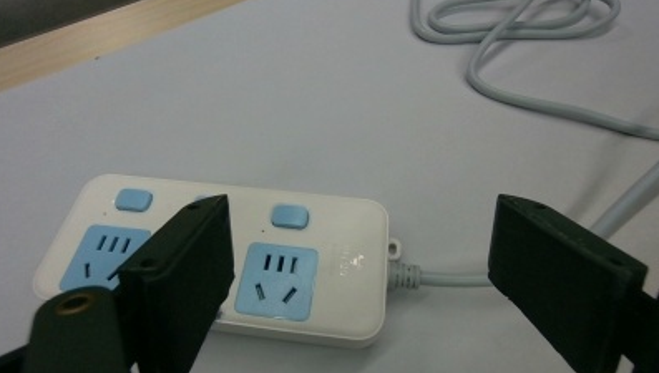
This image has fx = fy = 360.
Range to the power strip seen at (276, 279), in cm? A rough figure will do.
about 17 cm
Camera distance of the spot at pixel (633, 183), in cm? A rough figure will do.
about 23 cm
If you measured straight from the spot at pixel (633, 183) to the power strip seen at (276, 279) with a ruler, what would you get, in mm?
about 234 mm
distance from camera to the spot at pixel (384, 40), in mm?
about 307 mm
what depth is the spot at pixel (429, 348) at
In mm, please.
about 179 mm
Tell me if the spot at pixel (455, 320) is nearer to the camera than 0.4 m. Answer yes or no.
yes
